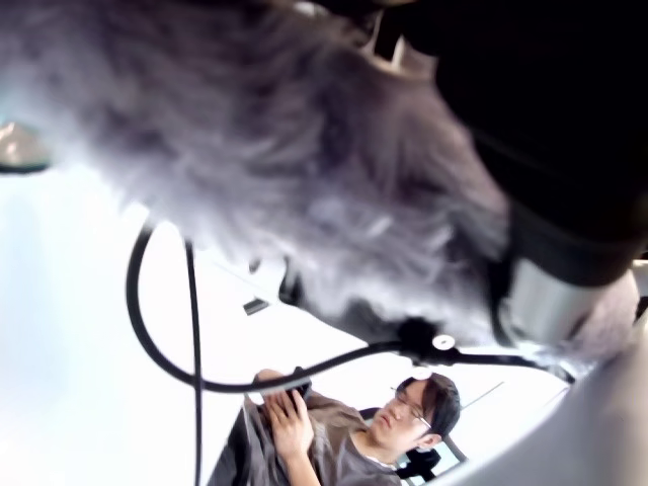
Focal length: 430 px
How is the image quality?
Bright, overexposed background with blurry foreground
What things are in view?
A person with glasses, grey fur, black cables, and dark and silver equipment parts are in view.
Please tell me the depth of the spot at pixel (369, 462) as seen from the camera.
approx. 96.1 centimetres
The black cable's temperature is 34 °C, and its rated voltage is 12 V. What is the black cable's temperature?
34 °C
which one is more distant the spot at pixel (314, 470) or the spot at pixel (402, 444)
the spot at pixel (402, 444)
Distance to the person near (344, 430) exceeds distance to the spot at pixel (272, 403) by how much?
approx. 18.4 centimetres
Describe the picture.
A tilted view shows blurry grey fur and dark equipment up close, with black cables hanging across and a person in glasses and a dark shirt holding something black below.
